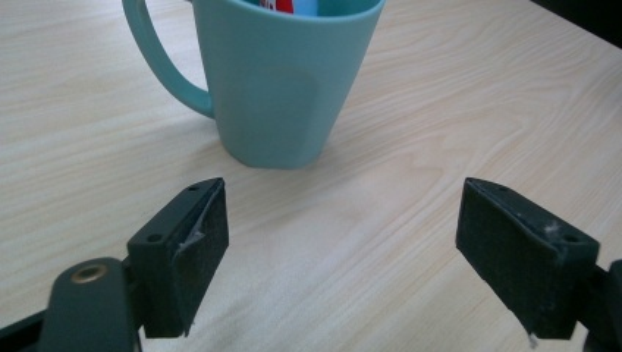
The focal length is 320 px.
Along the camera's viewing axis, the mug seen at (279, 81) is 14 cm out.
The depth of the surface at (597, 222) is 23 cm.
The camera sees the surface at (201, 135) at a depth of 21 cm.
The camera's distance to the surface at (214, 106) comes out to 18 cm.
